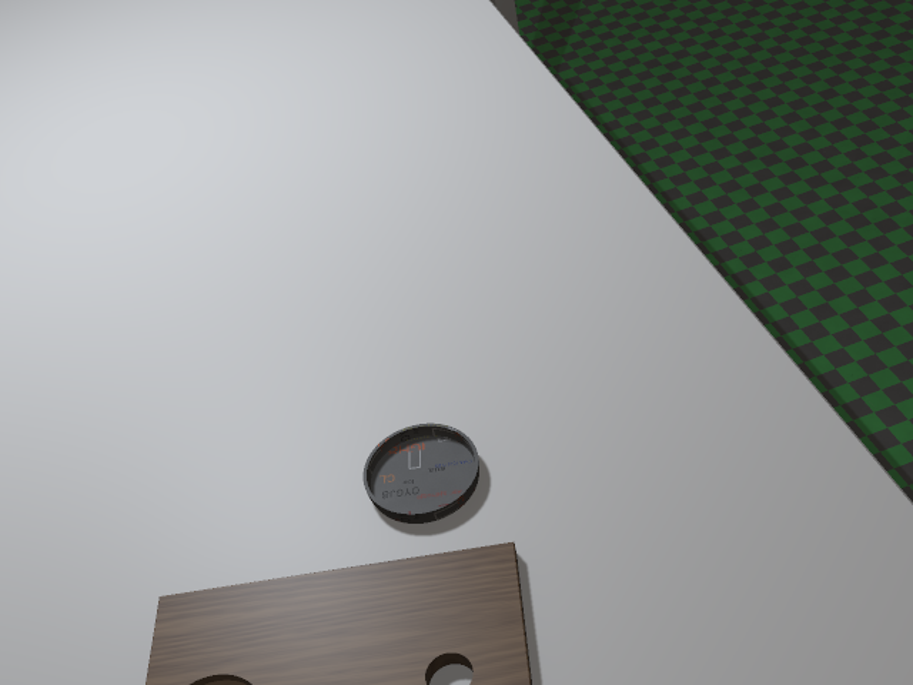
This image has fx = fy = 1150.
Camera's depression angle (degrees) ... 42 deg
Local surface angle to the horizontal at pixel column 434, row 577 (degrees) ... 0 deg
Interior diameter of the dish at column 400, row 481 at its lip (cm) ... 6 centimeters
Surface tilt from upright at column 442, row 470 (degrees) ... 90 deg
